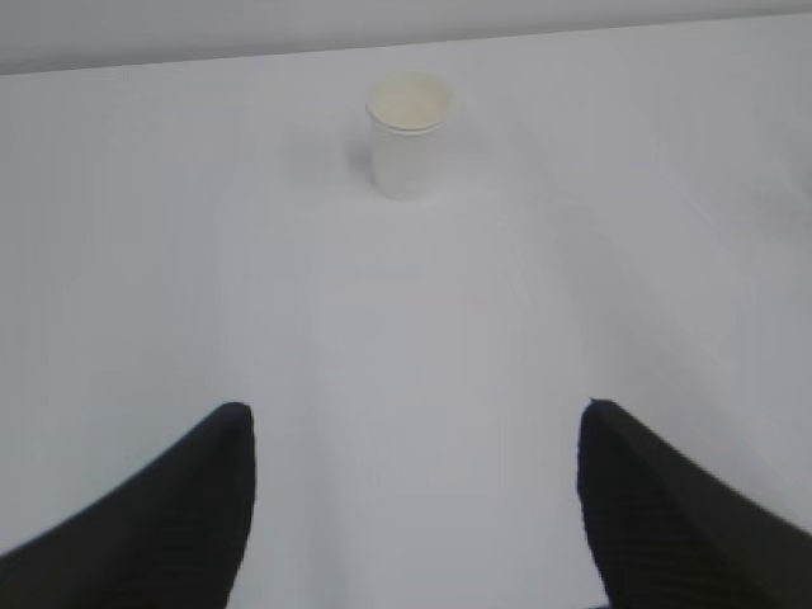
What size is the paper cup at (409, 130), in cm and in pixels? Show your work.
True span ≈ 10.0 cm
Opposite edges: (409, 72), (409, 198)
Span in the image = 198 - 72 = 126 px
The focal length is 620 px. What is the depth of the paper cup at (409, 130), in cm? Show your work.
Distance = focal length × true span / span in the image = 620 × 10.0 / 126 = 49.2 cm
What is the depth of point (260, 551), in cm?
35.4
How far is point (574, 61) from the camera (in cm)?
67.7
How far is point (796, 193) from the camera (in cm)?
56.4
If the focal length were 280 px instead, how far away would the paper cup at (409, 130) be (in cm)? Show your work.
Distance = focal length × true span / span in the image = 280 × 10.0 / 126 = 22.2 cm
